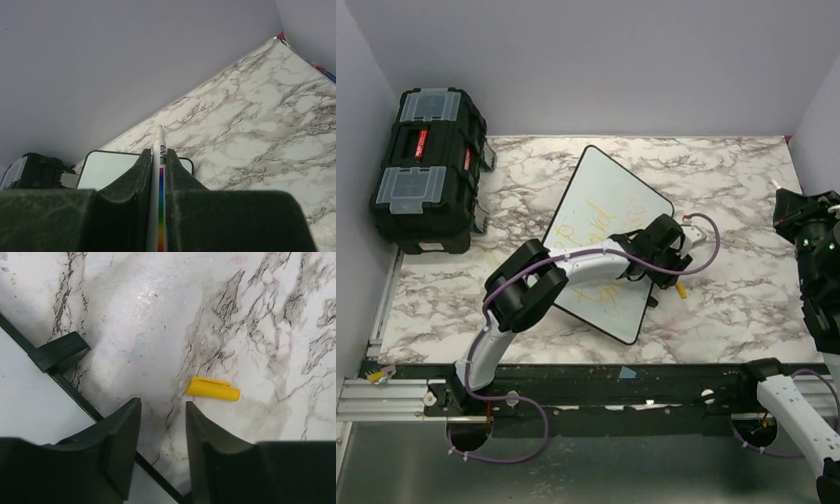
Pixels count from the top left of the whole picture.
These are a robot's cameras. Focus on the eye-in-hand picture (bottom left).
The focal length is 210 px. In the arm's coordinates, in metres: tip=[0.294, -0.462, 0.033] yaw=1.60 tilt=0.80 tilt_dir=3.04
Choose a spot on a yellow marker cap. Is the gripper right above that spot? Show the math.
Yellow marker cap: at (212, 389)
Where the gripper would land: (159, 402)
Error right in the image ~ 0.040 m
Error up in the image ~ 0.010 m
Image right, in the arm's axes = (cos(yaw), sin(yaw)) = (cos(1.60), sin(1.60)) = (-0.029, 1.000)
Image up, in the arm's axes = (-sin(yaw), cos(yaw)) = (-1.000, -0.029)
Move = error right * image right + error up * image up = 0.040 * (-0.029, 1.000) + 0.010 * (-1.000, -0.029) = (-0.011, 0.040) m
New position = tip + move = (0.294, -0.462) + (-0.011, 0.040) = (0.283, -0.422) m
Distance to move = sqrt((-0.011)**2 + 0.040**2) = 0.041 m
Lined up (within 0.02 m)? 0.041 >= 0.02, so no
